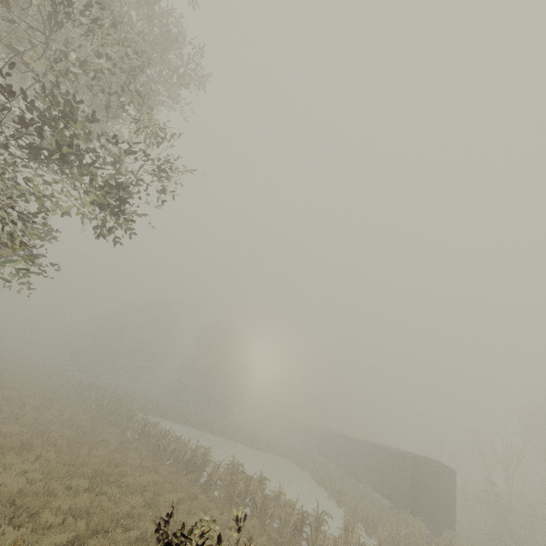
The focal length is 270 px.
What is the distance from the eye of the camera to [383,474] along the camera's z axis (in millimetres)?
23797

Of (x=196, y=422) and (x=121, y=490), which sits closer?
(x=121, y=490)

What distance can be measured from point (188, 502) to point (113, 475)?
351 centimetres

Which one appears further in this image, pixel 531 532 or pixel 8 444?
pixel 531 532

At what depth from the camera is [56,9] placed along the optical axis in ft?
17.2

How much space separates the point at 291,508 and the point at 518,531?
69.7 feet

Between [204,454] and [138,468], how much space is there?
4683mm

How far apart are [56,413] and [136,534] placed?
48.2 feet

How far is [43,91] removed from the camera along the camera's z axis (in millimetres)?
5195

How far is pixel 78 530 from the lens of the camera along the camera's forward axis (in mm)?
7586

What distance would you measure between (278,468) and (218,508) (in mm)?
24037

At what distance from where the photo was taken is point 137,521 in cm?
973

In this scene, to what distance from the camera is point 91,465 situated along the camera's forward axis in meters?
12.6

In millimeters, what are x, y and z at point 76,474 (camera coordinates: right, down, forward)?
(-8092, 8303, 11234)

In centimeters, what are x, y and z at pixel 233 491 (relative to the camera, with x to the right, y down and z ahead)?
(-207, 1143, 1427)

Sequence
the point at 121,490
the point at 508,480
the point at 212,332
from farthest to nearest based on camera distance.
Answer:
the point at 212,332 > the point at 508,480 > the point at 121,490

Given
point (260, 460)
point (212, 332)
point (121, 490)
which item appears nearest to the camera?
point (121, 490)

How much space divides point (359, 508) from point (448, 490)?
6669mm

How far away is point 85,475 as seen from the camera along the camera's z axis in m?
11.3

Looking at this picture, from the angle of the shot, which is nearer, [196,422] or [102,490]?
[102,490]

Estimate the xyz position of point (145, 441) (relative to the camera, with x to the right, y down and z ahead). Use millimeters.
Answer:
(-9132, 12064, 19547)

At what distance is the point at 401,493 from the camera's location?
20750 millimetres
